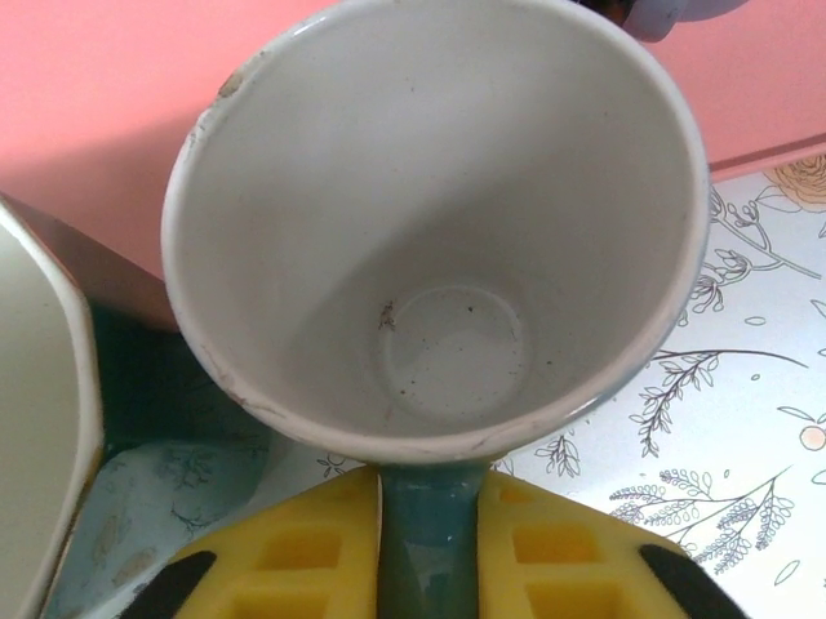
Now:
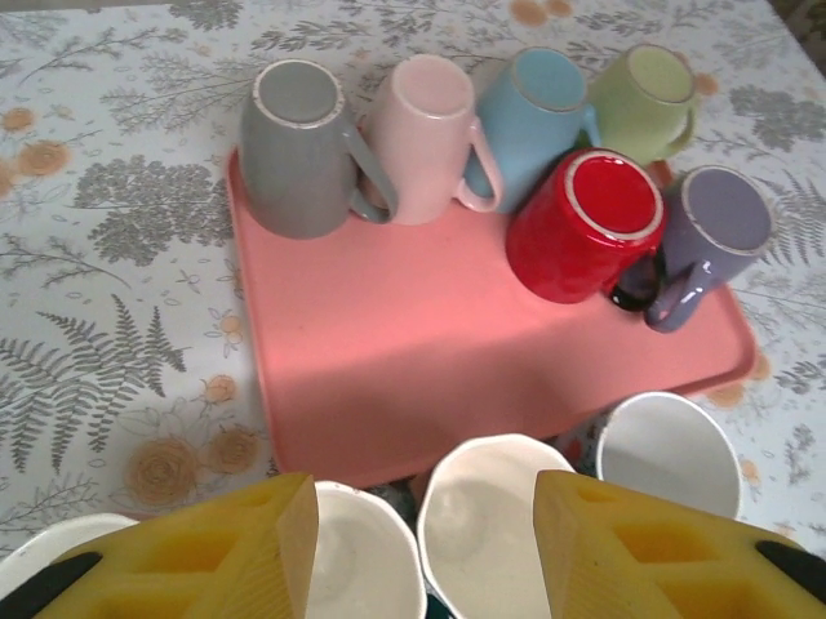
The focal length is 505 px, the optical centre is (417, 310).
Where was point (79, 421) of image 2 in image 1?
out of view
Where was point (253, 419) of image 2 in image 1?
out of view
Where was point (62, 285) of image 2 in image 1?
out of view
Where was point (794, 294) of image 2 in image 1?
out of view
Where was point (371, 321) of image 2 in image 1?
[89, 87]
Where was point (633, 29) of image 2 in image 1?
out of view
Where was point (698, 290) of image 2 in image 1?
out of view
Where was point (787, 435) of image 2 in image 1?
out of view
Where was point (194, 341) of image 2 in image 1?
out of view
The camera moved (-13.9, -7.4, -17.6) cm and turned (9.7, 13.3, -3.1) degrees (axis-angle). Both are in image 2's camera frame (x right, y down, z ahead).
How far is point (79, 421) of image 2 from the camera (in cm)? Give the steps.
Match in image 1: out of view, so can't triangulate
Depth ≈ 29.6 cm
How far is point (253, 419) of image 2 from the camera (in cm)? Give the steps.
Match in image 1: out of view, so can't triangulate
Depth ≈ 31.7 cm
